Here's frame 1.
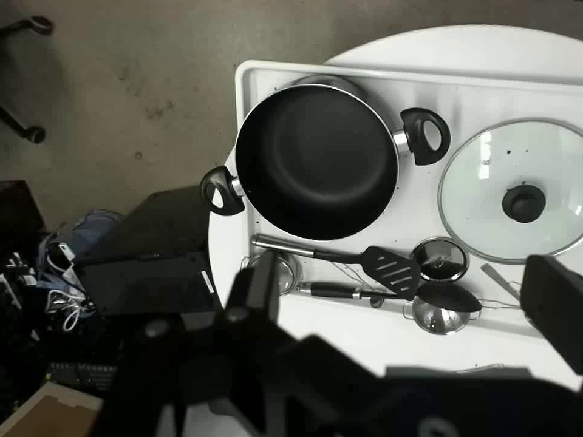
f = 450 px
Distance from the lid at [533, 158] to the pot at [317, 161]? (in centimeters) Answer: about 34.0 cm
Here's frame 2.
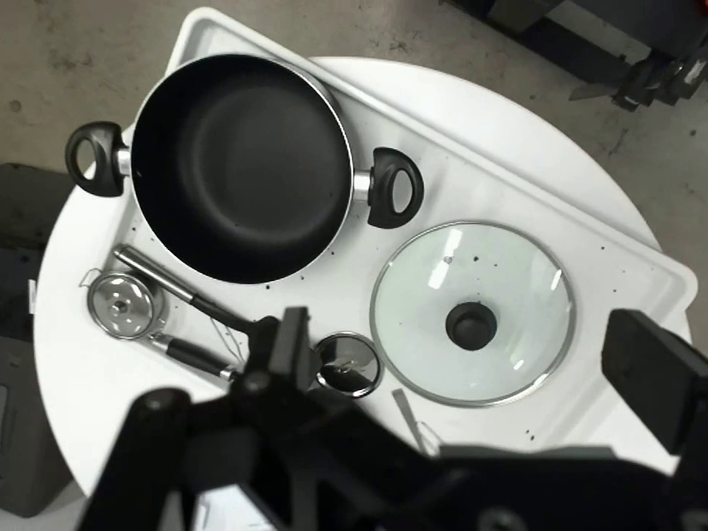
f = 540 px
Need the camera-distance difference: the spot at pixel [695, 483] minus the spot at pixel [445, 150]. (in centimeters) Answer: about -55.1 cm
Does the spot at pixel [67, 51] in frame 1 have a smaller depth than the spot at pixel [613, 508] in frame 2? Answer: nope
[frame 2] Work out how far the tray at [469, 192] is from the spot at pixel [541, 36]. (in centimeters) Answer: about 72.8 cm
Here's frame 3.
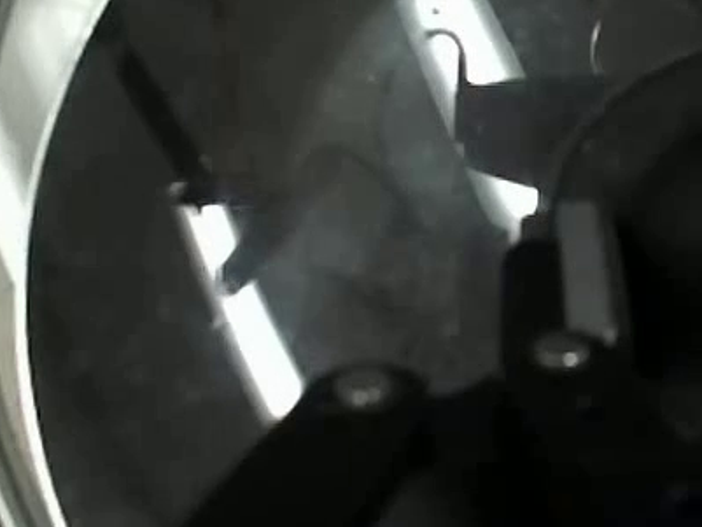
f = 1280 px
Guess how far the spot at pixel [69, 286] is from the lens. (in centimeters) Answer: about 23.3 cm
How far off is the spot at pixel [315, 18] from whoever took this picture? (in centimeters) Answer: about 22.0 cm
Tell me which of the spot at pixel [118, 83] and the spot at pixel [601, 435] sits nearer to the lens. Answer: the spot at pixel [601, 435]
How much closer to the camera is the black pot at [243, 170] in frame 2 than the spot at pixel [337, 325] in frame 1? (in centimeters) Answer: 26.8 cm
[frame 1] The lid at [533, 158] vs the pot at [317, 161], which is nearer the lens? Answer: the lid
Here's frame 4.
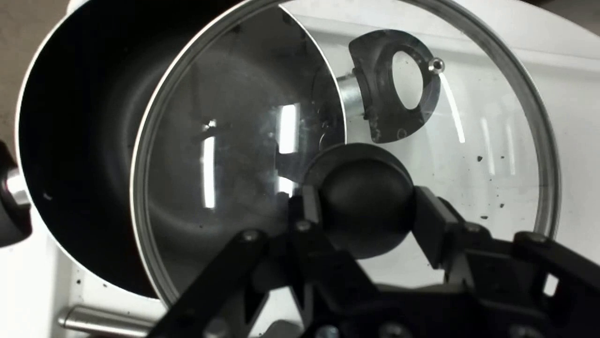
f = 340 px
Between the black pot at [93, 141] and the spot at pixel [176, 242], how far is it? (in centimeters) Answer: about 18.5 cm
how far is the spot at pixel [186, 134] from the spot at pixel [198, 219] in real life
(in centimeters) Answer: about 5.6 cm
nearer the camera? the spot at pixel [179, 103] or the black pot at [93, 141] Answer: the spot at pixel [179, 103]
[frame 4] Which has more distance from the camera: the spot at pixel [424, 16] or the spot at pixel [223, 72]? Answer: the spot at pixel [424, 16]
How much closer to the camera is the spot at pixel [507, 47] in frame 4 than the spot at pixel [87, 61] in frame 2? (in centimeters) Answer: 124.4 cm
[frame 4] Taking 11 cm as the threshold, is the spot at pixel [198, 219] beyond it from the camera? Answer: yep
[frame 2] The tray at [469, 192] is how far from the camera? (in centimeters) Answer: about 64.5 cm
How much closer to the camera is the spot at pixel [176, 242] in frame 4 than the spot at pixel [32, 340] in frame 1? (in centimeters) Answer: 147.3 cm
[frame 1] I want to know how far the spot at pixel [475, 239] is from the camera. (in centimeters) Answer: about 75.5 cm
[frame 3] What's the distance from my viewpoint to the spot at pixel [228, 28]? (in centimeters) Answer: about 22.3 cm
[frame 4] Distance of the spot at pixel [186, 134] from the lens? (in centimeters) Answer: about 21.9 cm
